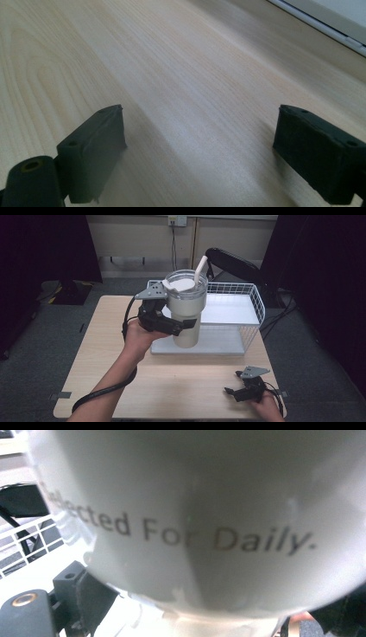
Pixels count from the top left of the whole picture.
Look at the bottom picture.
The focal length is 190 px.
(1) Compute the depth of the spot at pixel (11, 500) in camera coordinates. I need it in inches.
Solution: Roughly 27.1 in from the viewpoint.
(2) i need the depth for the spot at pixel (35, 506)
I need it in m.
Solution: I'd estimate 0.729 m.
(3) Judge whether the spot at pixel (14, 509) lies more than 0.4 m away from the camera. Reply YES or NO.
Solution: YES.
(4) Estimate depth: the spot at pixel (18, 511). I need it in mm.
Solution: Maybe 729 mm.
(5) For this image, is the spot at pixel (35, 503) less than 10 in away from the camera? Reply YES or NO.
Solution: NO.
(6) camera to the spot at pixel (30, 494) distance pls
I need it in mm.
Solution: 684 mm or so.
